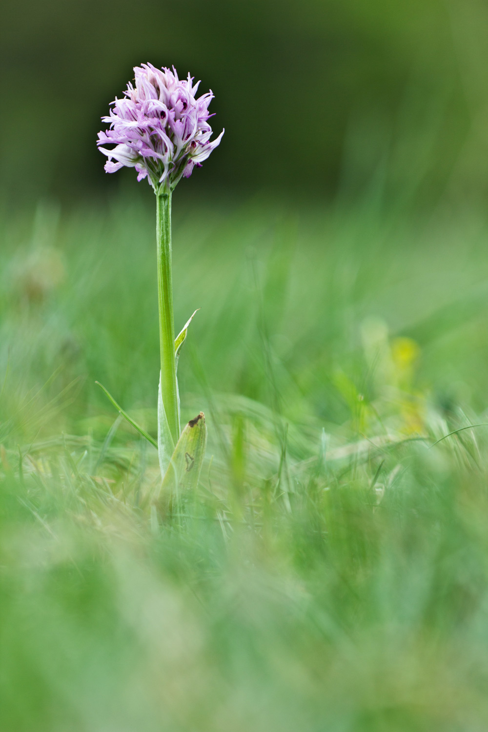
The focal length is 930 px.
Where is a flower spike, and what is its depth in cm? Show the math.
Location: (158, 128)
Opposite edges: (142, 179), (175, 70)
Apparent size = √((175 − 142)² + (179 − 70)²) = 114 px
True size ≈ 3.9 cm
Depth = focal length × true size ÷ apparent size = 930 × 3.9 ÷ 114 = 31.8 cm
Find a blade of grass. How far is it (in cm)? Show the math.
Location: (127, 416)
Opposite edges: (95, 381), (156, 449)
Apparent size = √((156 − 95)² + (449 − 381)²) = 91 px
True size ≈ 3.2 cm
Depth = focal length × true size ÷ apparent size = 930 × 3.2 ÷ 91 = 32.7 cm
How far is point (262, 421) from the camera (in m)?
0.397
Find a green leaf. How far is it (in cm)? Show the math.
Location: (164, 435)
Opposite edges: (159, 374), (163, 477)
Apparent size = √((163 − 159)² + (477 − 374)²) = 103 px
True size ≈ 3.6 cm
Depth = focal length × true size ÷ apparent size = 930 × 3.6 ÷ 103 = 32.5 cm
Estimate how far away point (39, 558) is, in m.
0.267
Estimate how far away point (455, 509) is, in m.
0.266
